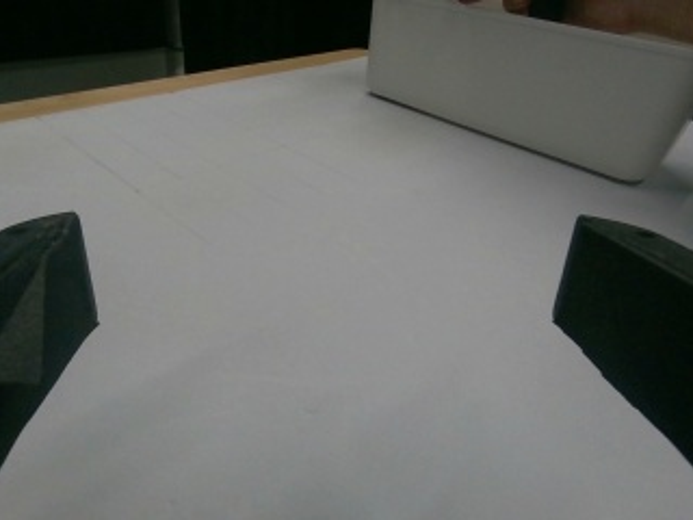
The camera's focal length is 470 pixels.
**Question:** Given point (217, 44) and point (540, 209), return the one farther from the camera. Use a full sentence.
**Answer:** Of point (217, 44) and point (540, 209), the one sitting further away is point (217, 44).

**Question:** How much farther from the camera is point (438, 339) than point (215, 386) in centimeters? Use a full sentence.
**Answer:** Relative to point (215, 386), point (438, 339) is further back by 3.9 centimeters.

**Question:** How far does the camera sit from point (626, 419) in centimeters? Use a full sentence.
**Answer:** From the lens, point (626, 419) is about 19.0 centimeters away.

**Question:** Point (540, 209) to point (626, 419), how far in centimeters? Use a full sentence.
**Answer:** The distance of point (540, 209) from point (626, 419) is about 16.9 centimeters.

